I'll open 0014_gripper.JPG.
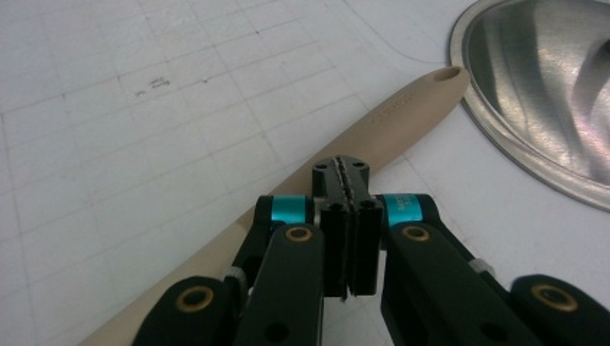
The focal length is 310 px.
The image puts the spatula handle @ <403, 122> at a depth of 4.4 inches.
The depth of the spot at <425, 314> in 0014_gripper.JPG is 2.0 inches.
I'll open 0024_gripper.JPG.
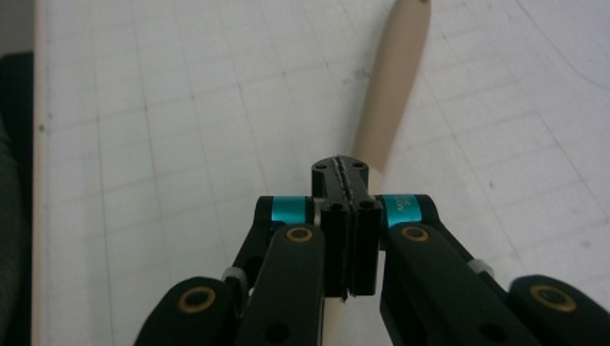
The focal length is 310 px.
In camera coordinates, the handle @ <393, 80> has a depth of 6.2 inches.
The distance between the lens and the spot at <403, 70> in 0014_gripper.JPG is 6.1 inches.
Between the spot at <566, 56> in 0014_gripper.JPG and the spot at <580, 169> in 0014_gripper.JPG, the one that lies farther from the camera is the spot at <566, 56> in 0014_gripper.JPG.
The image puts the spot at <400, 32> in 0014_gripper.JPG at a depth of 6.6 inches.
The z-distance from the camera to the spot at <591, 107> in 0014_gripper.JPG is 5.5 inches.
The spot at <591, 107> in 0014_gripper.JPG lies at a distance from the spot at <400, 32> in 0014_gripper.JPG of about 3.7 inches.
